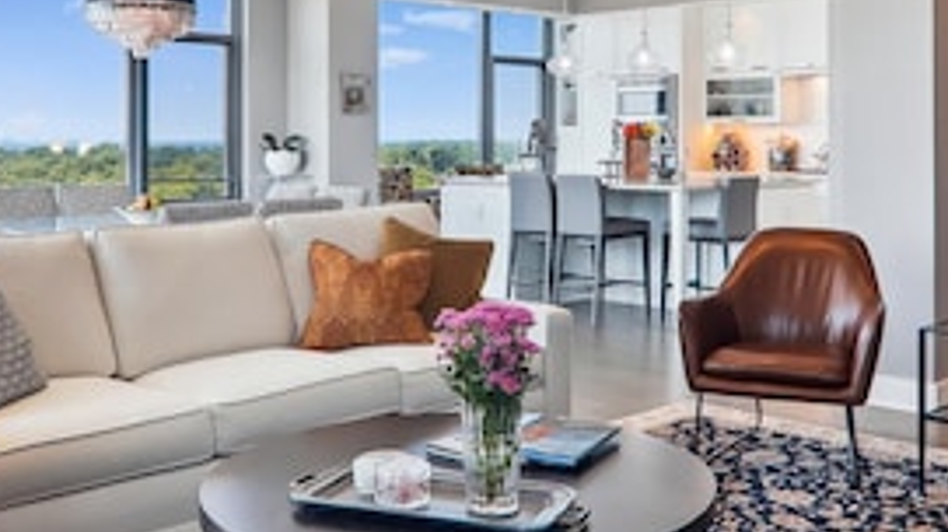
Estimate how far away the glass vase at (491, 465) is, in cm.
226.4
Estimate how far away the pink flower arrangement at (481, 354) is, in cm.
225.4
